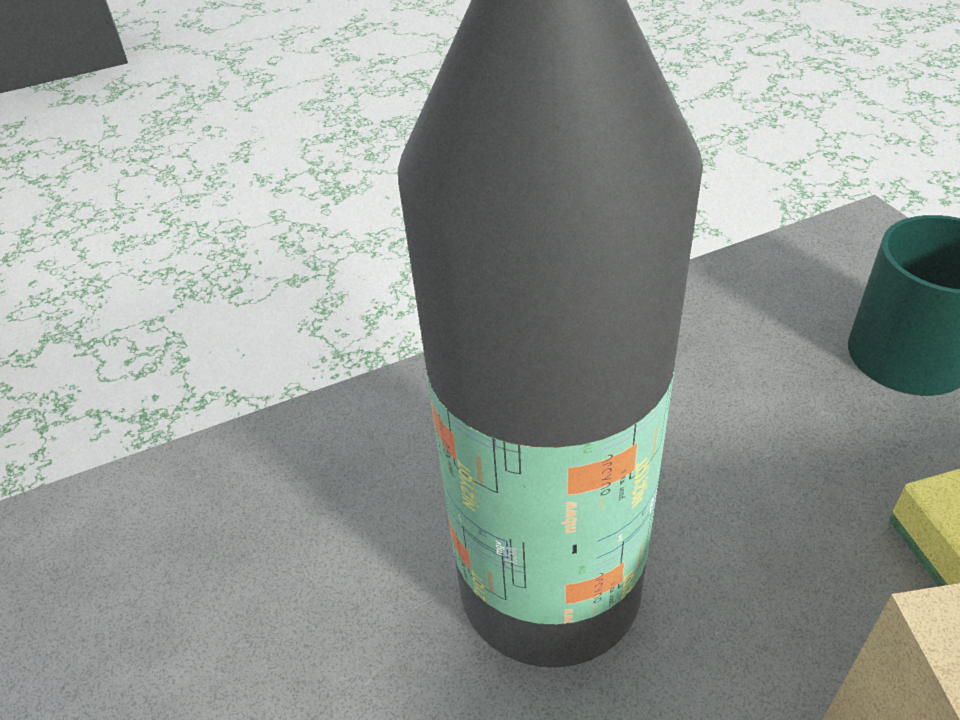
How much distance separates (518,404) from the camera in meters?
0.256

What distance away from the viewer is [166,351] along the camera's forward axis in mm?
1678

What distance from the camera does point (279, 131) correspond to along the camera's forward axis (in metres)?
2.279

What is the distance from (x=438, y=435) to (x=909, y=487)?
239 mm

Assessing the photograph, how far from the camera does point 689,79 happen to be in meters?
2.346

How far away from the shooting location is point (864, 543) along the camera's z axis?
412 mm

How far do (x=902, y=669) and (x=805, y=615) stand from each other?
12.7cm

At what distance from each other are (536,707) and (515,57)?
277 millimetres

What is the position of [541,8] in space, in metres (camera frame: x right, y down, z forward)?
(0.014, -0.082, 0.197)

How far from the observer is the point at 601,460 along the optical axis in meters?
0.276

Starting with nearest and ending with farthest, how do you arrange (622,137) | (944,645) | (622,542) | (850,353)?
(622,137) < (944,645) < (622,542) < (850,353)

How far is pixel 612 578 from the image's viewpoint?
33.5 cm

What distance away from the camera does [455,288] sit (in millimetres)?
234

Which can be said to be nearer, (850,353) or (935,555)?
(935,555)

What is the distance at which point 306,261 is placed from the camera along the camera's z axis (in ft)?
6.102

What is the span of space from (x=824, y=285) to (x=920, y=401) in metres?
0.106

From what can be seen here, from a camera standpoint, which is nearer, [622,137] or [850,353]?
[622,137]

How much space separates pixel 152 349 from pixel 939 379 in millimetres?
1522

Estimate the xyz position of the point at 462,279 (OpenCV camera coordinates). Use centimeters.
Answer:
(-0.5, -2.2, 23.0)

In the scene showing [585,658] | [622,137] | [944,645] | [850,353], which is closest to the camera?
[622,137]

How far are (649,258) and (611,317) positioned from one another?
0.019 metres

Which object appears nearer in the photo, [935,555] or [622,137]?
[622,137]

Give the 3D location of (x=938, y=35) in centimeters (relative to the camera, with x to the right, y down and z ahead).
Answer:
(133.2, -94.3, 244.2)
